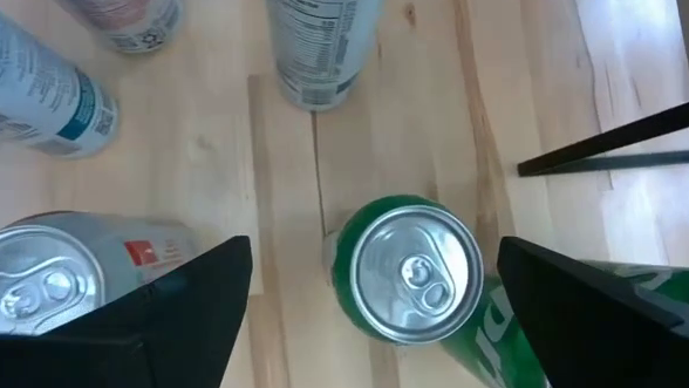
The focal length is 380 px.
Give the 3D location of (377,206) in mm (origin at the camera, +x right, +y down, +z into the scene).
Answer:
(14, 5, 157)

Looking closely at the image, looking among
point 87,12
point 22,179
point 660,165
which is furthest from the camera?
point 660,165

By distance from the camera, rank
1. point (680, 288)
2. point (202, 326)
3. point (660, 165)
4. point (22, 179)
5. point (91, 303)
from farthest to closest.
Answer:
1. point (660, 165)
2. point (22, 179)
3. point (680, 288)
4. point (91, 303)
5. point (202, 326)

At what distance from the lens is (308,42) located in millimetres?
175

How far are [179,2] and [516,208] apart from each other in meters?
0.282

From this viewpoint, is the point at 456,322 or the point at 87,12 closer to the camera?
the point at 456,322

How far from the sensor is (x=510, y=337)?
17.3 centimetres

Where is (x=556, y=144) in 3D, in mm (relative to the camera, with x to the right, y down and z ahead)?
(166, -39, 294)

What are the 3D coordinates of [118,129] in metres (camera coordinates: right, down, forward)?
(-0.155, -0.044, 0.261)

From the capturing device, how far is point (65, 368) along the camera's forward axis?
0.045m

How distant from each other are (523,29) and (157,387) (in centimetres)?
33.7

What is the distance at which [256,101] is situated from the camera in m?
0.273

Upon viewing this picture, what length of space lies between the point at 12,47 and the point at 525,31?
0.327 meters

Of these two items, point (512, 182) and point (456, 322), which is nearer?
point (456, 322)

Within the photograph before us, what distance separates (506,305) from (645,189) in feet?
0.659

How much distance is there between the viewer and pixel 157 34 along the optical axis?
0.248 meters

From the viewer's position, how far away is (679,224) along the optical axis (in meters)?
0.297

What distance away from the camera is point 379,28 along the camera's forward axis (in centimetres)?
28.8

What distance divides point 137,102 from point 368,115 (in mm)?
162

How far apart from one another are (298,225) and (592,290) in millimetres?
212

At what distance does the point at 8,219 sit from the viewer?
9.78 inches

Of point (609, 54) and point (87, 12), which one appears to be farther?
point (609, 54)

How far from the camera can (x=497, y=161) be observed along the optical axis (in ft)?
0.944
